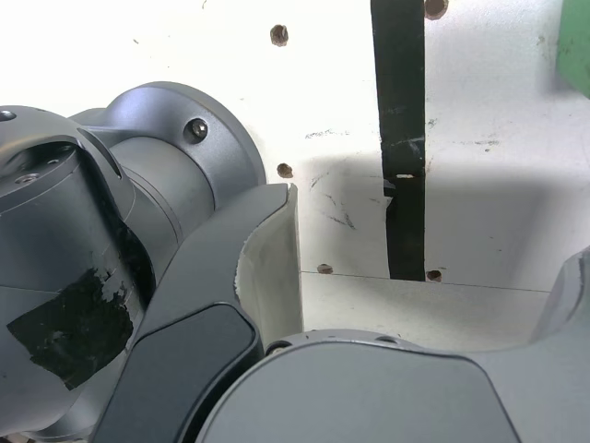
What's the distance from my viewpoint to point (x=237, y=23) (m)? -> 0.163 meters
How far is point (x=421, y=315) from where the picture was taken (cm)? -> 22.7 centimeters
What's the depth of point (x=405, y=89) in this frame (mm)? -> 156 millimeters
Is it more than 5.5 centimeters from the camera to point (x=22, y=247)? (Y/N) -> Y
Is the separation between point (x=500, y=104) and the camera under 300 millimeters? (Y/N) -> Y
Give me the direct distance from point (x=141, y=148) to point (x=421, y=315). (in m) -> 0.189 meters
